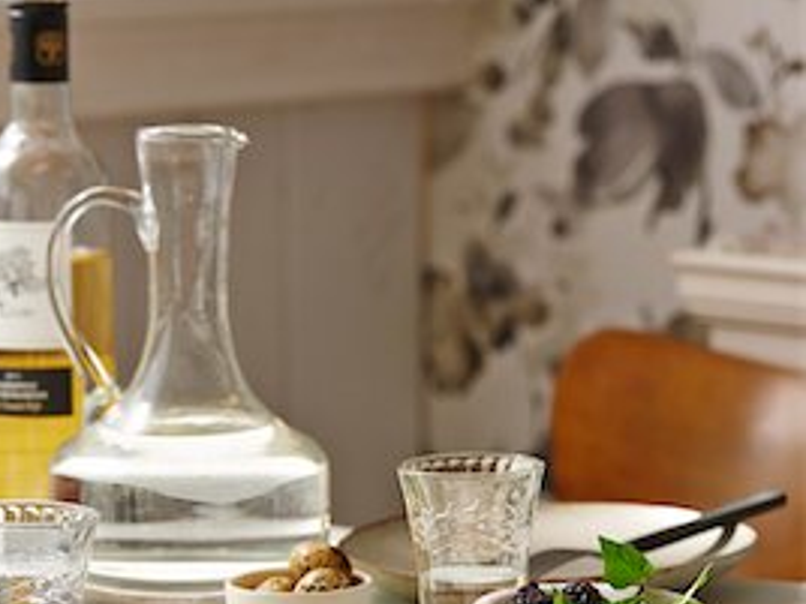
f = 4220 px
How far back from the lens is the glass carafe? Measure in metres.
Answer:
2.25
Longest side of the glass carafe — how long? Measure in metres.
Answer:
0.24
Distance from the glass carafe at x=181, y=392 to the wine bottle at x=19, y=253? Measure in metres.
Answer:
0.16
